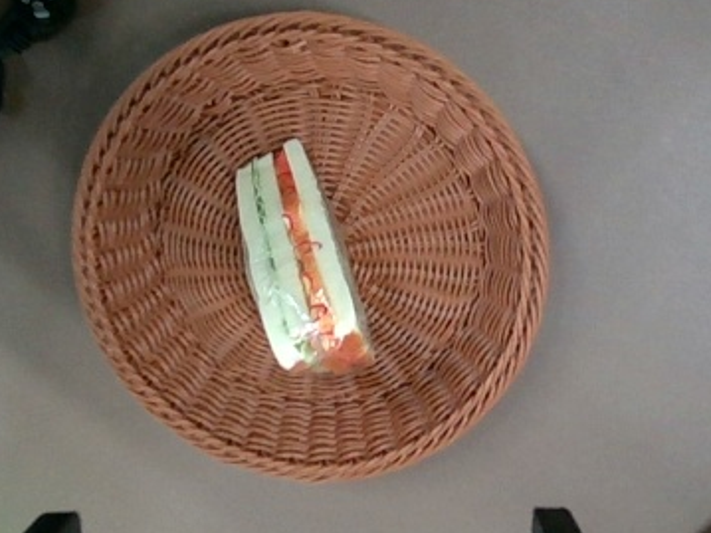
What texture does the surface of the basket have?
It has a woven, wicker-like texture with strands radiating out from the centre and a braided rim.
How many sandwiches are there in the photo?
There is one sandwich.
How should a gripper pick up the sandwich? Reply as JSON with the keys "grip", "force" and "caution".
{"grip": "close the jaws across its narrow width, near the middle", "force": "gentle", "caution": "avoid squashing the soft bread or tearing the clear wrapping"}
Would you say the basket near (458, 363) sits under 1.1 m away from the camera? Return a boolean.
true
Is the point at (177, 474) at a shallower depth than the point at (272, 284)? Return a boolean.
false
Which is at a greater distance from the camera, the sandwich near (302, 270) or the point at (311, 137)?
the point at (311, 137)
